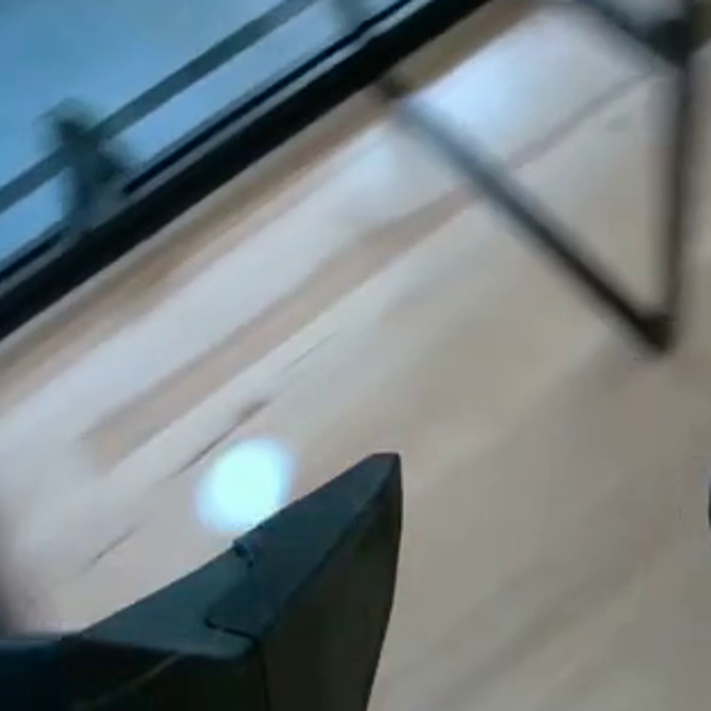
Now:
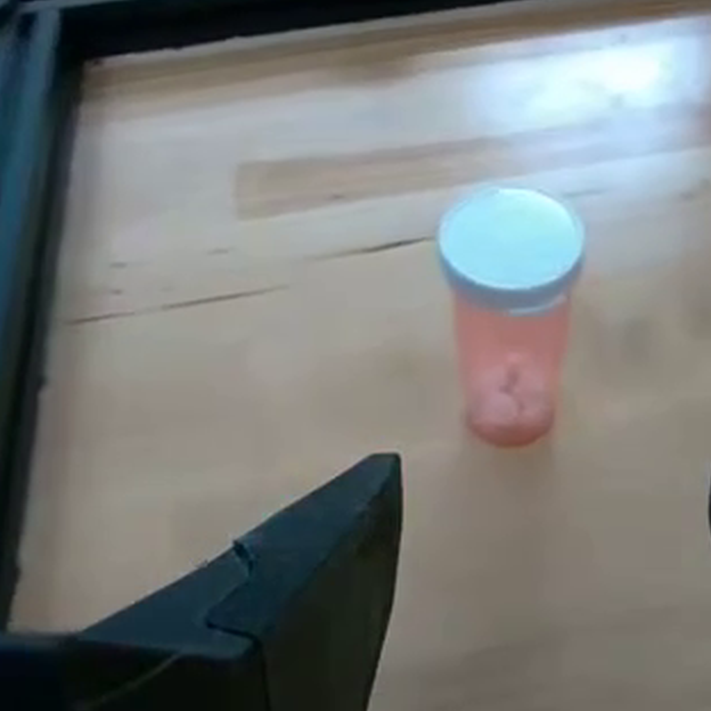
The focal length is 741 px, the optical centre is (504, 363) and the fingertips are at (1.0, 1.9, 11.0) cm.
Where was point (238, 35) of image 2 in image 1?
[29, 317]
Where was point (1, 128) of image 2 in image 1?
out of view
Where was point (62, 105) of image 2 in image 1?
out of view
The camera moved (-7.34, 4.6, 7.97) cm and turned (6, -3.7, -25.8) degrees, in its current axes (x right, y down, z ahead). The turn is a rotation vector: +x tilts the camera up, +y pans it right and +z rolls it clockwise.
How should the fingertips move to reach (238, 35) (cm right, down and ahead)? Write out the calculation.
In image 1: (29, 317)
Lens distortion: small
Corrected for the turn = (29, 317) rotated by (-6, 3.7, 25.8) degrees = (145, 211)
Shift in y = 211 - 35 = 176 px
Pixels from centre = 211 - 363 = -152 px
Depth = (focal length × move down - pixels from centre × move ahead) / shift = (741 × 4.6 - (-152) × 7.97) / 176 = (3408.6 - (-1211.44)) / 176 = 4620.04 / 176 = 26.3 cm
Right of the camera = (x - centre x) × depth / focal length = (238 - 504) × 26.3 / 741 = -9.4 cm
Down from the camera = (y - centre y) × depth / focal length = (35 - 363) × 26.3 / 741 = -11.6 cm
Offset = (right, down, depth) - fingertips = (-9.4, -11.6, 26.3) - (1.0, 1.9, 11.0) = (-10.4, -13.5, 15.3) cm
Between the fingers? no
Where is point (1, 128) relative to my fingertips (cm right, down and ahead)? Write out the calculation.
In image 1: out of view, so can't triangulate
Depth ≈ 21.1 cm
Right of the camera ≈ -14.5 cm
Down from the camera ≈ -6.8 cm
Offset = (right, down, depth) - fingertips = (-14.5, -6.8, 21.1) - (1.0, 1.9, 11.0) = (-15.5, -8.7, 10.1) cm
Between the fingers? no
